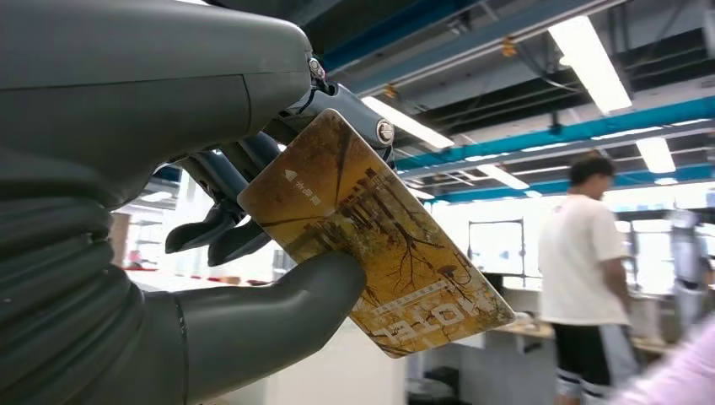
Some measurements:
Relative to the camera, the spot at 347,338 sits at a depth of 0.419 m.
